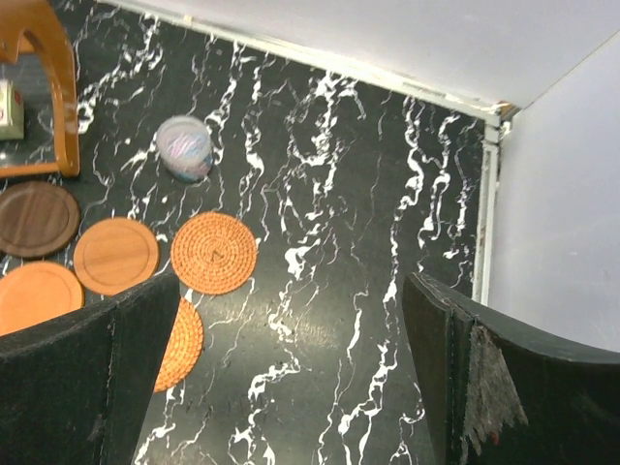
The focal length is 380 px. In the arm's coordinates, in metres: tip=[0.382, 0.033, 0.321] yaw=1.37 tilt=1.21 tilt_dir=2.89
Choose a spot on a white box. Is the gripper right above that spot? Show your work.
White box: pixel (12, 104)
Going straight down, the gripper lands at: (258, 336)
Offset right in the picture ≈ -0.282 m
Offset up in the picture ≈ 0.241 m
Picture right, in the arm's axes = (cos(yaw), sin(yaw)) = (cos(1.37), sin(1.37)) = (0.199, 0.980)
Picture up, in the arm's axes = (-sin(yaw), cos(yaw)) = (-0.980, 0.199)
Move = offset right × picture right + offset up × picture up = -0.282 × (0.199, 0.980) + 0.241 × (-0.980, 0.199) = (-0.292, -0.228) m
Target = tip + move = (0.382, 0.033) + (-0.292, -0.228) = (0.090, -0.195) m
Length of the move = √((-0.292)² + (-0.228)²) = 0.370 m
Lined up (within 0.02 m)? 0.370 ≥ 0.02, so no
